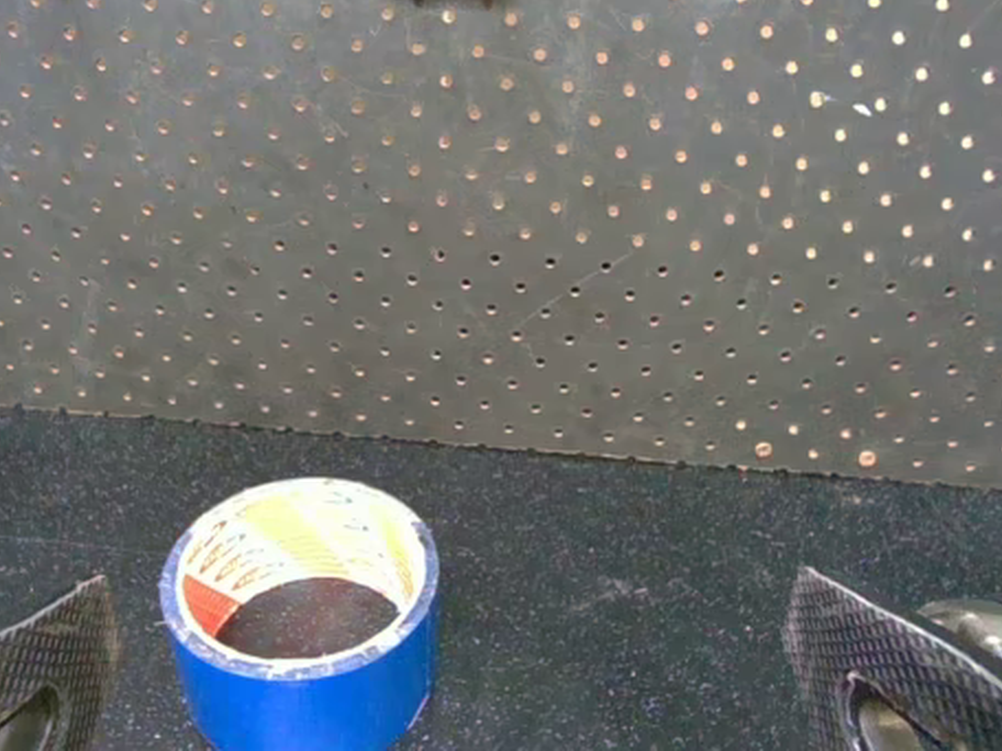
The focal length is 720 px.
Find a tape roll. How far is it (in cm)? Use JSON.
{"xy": [297, 530], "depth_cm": 27.6}
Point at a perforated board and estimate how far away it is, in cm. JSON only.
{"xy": [708, 211], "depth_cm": 31.3}
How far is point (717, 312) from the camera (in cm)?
33.3
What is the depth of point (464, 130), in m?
0.309
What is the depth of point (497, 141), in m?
0.309
